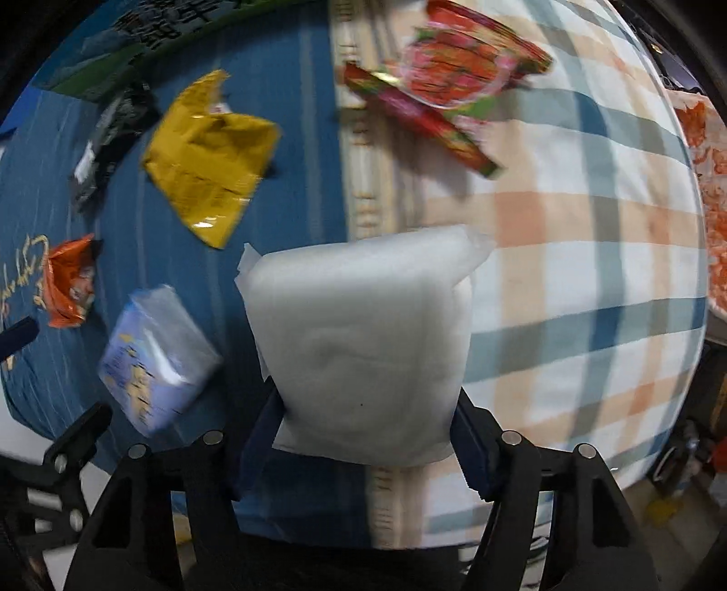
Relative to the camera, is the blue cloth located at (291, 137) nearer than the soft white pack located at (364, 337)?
No.
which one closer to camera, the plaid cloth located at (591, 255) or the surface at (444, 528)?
Of the two, the plaid cloth located at (591, 255) and the surface at (444, 528), the one nearest the camera is the plaid cloth located at (591, 255).
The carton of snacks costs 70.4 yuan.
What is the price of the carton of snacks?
The carton of snacks costs 70.4 yuan.
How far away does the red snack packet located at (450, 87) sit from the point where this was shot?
The distance between the lens and the red snack packet located at (450, 87) is 4.3 in.
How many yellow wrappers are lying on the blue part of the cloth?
One
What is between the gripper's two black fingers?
A soft white pack
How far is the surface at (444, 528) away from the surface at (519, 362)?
A string stretched from the surface at (444, 528) to the surface at (519, 362) would measure 7.5 in.
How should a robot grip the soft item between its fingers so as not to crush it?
Gently, with light pressure
